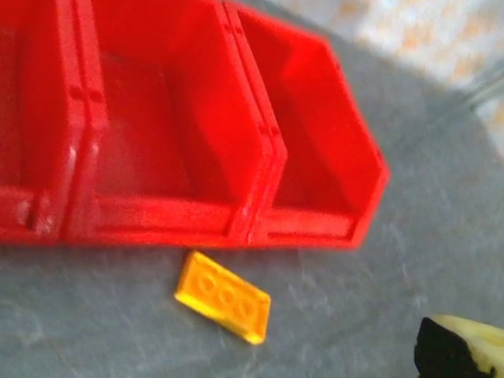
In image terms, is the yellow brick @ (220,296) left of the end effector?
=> No
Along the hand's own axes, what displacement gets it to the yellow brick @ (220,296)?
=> Right by 2.0 cm, down by 12.8 cm, forward by 16.0 cm
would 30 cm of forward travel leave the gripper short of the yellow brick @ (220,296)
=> No
